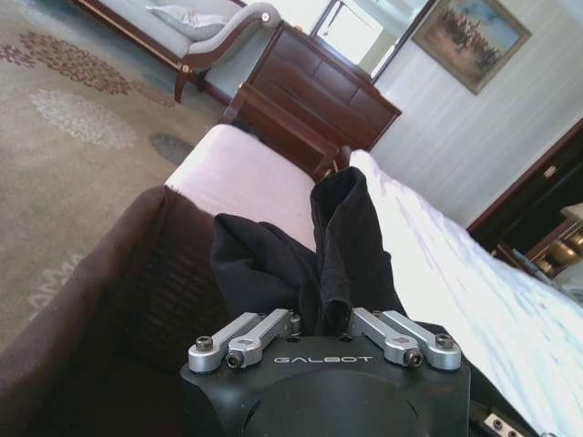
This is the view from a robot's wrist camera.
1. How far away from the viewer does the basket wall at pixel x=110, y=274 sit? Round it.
0.2 m
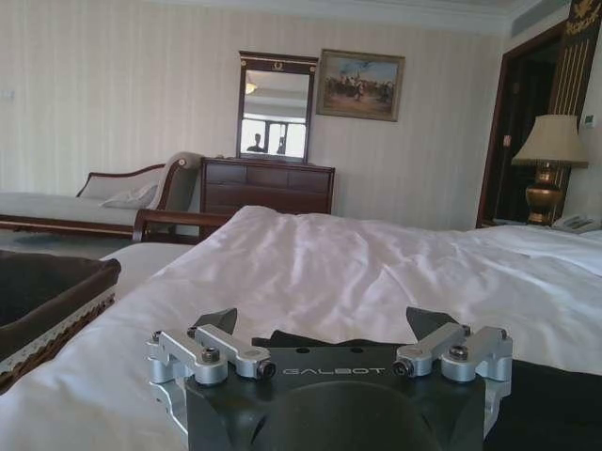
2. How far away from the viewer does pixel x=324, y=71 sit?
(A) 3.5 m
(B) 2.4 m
A
